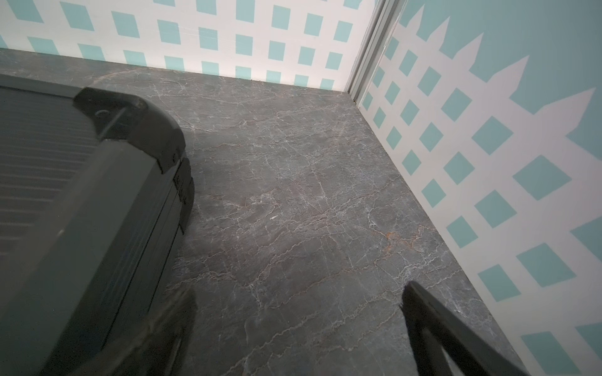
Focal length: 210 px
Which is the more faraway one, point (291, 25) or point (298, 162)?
My answer is point (291, 25).
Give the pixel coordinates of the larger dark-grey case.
(49, 195)
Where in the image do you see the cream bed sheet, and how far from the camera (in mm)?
I can't see the cream bed sheet here.
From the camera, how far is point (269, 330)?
Depth: 156 millimeters.
